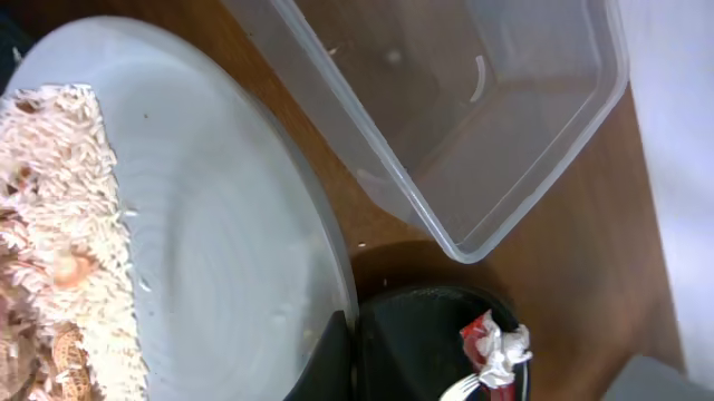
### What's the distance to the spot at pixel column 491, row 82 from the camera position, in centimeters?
I'd estimate 31.7 cm.

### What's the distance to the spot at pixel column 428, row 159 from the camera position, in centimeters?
I'd estimate 29.9 cm.

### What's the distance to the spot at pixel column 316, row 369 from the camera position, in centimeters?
I'd estimate 6.4 cm.

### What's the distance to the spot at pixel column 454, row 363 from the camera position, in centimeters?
I'd estimate 35.5 cm.

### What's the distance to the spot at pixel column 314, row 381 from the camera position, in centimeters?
I'd estimate 6.0 cm.

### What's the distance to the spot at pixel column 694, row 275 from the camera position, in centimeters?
I'd estimate 56.5 cm.

